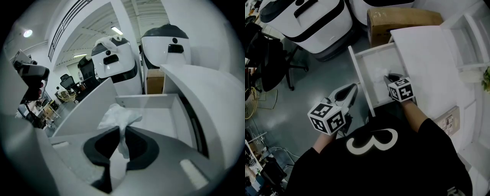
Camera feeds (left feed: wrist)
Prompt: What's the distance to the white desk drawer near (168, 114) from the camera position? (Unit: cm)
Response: 23.0 centimetres

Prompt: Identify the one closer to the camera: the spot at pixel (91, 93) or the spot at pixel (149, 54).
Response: the spot at pixel (91, 93)

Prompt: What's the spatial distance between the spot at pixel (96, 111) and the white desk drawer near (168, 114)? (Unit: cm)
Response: 32.2 centimetres

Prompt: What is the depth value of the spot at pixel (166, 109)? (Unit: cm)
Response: 25.5 centimetres

